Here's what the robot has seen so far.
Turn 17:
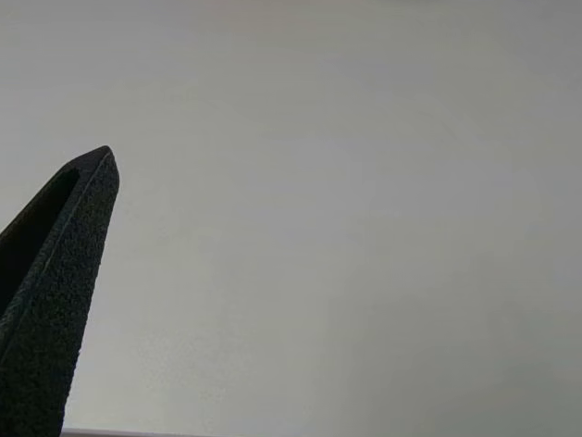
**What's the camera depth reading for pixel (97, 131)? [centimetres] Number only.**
32.5

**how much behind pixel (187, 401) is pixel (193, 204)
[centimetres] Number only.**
6.8

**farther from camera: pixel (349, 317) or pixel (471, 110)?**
pixel (471, 110)

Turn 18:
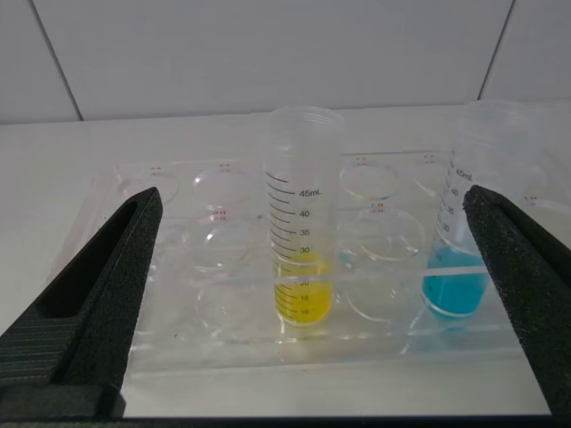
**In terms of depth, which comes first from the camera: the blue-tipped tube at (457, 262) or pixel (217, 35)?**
blue-tipped tube at (457, 262)

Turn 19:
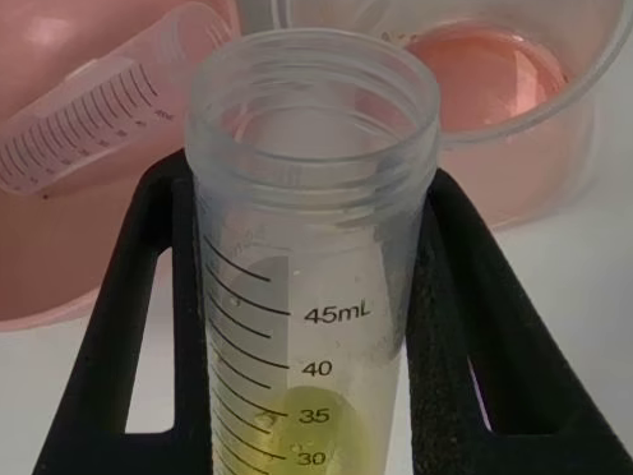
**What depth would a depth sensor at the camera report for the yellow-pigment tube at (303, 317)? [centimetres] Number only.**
11.3

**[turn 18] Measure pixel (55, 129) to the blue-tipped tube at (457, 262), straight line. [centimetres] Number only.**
37.4

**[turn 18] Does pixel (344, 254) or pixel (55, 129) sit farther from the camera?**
pixel (55, 129)

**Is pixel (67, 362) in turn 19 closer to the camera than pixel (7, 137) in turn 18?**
Yes

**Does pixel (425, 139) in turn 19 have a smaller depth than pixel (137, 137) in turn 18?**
Yes

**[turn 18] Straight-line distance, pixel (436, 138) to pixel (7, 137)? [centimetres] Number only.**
40.4

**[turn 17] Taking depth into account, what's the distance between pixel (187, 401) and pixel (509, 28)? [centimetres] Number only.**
32.9

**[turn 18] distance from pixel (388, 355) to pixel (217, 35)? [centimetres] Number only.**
29.0

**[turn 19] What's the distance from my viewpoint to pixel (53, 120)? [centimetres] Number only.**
27.2

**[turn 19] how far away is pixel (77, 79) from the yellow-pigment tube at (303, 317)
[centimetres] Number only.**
17.7

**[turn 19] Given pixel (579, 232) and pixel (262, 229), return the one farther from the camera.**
pixel (579, 232)

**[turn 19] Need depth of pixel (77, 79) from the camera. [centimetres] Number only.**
26.0

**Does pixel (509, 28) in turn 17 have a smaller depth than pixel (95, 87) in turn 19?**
No

